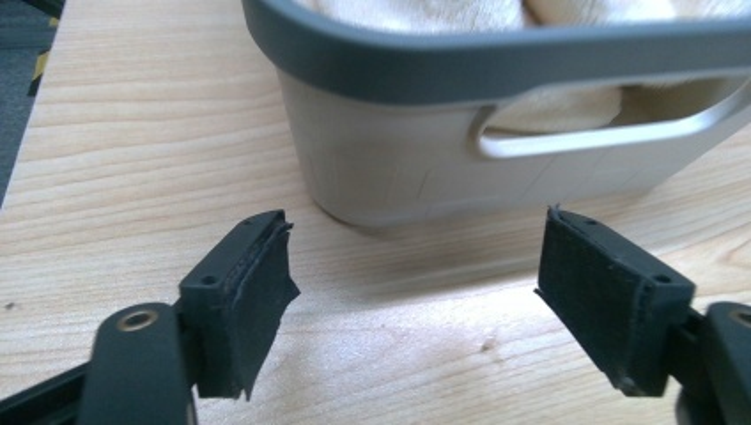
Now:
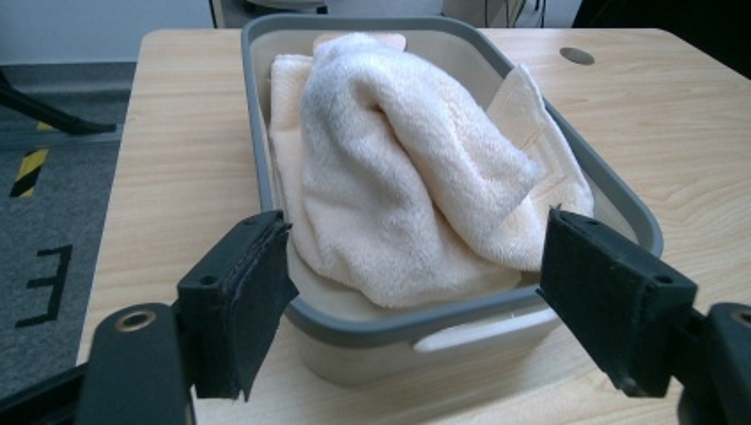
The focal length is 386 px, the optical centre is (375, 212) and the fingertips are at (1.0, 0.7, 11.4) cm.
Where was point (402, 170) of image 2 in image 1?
out of view
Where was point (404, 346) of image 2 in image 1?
[462, 134]
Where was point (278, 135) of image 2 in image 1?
out of view
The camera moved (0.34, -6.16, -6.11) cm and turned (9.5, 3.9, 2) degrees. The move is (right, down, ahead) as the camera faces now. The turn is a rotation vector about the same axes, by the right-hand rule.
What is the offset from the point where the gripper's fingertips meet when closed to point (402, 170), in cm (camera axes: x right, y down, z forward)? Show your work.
In image 1: out of view, so can't triangulate
Depth ≈ 18.7 cm
Right of the camera = (x - centre x) · depth / focal length = (402 - 375) · 18.7 / 386 = 1.3 cm
Down from the camera = (y - centre y) · depth / focal length = (170 - 212) · 18.7 / 386 = -2.0 cm
From the fingertips = (right, down, depth) - fingertips = (1.3, -2.0, 18.7) - (1.0, 0.7, 11.4) = (0.3, -2.7, 7.3) cm
Between the fingers? no
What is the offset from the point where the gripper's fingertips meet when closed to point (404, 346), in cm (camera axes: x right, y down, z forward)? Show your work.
In image 1: (462, 134)
Lens distortion: small
Corrected for the turn = (462, 134) rotated by (-9.5, -3.9, -2) degrees = (432, 197)
Parallax in y = 197 - 346 = -149 px
Pixels from centre = 197 - 212 = -15 px
Depth = (focal length · move down - pixels from centre · move ahead) / parallax = (386 · (-6.16) - (-15) · (-6.11)) / (-149) = (-2377.76 - 91.65) / (-149) = -2469.41 / (-149) = 16.6 cm
Right of the camera = (x - centre x) · depth / focal length = (404 - 375) · 16.6 / 386 = 1.2 cm
Down from the camera = (y - centre y) · depth / focal length = (346 - 212) · 16.6 / 386 = 5.8 cm
From the fingertips = (right, down, depth) - fingertips = (1.2, 5.8, 16.6) - (1.0, 0.7, 11.4) = (0.2, 5.1, 5.2) cm
Between the fingers? no
